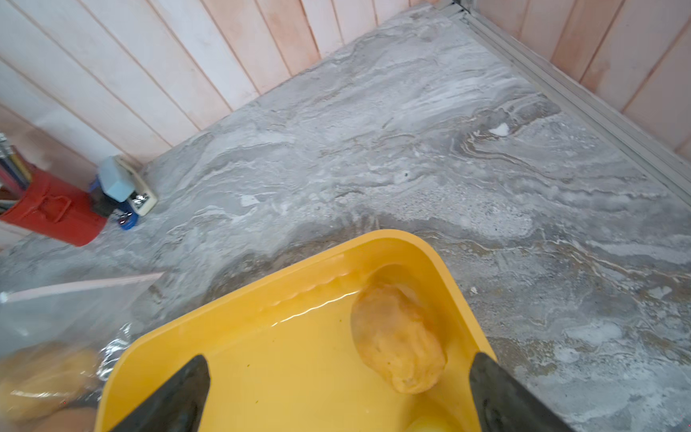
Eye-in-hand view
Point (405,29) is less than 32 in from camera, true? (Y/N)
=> Y
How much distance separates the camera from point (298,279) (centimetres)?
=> roughly 27.2 cm
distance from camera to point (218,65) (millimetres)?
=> roughly 462 mm
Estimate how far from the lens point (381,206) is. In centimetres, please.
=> roughly 34.0 cm
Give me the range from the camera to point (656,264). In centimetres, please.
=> roughly 23.8 cm
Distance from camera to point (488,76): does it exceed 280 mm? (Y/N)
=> Y
